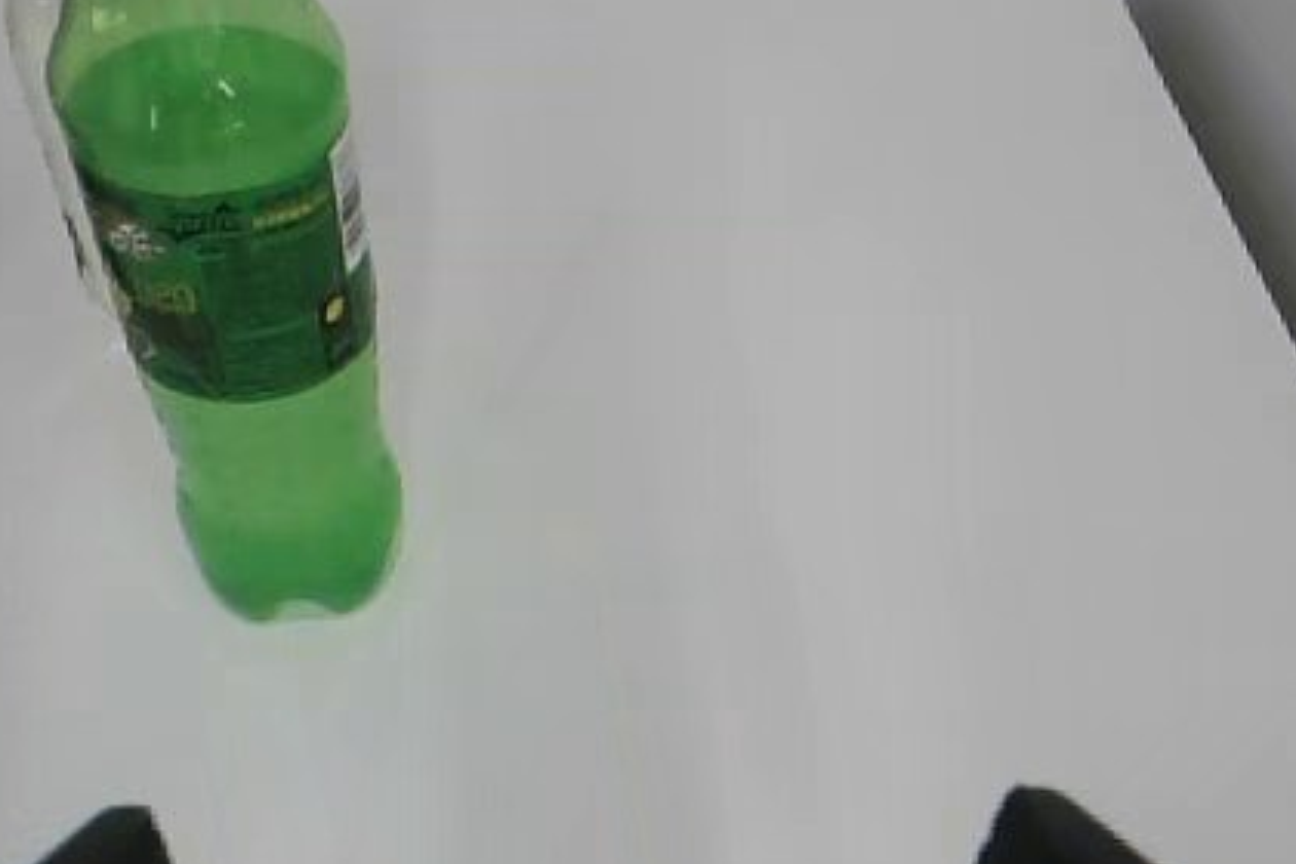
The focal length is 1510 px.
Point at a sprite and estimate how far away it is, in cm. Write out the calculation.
Location: (229, 291)
Edges: (105, 296), (366, 221)
Apparent size = √((366 − 105)² + (296 − 221)²) = 272 px
Physical size ≈ 5.6 cm
Distance = focal length × physical size ÷ apparent size = 1510 × 5.6 ÷ 272 = 31.1 cm
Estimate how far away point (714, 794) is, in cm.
38.3
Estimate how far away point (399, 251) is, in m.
0.521
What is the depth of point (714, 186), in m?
0.539
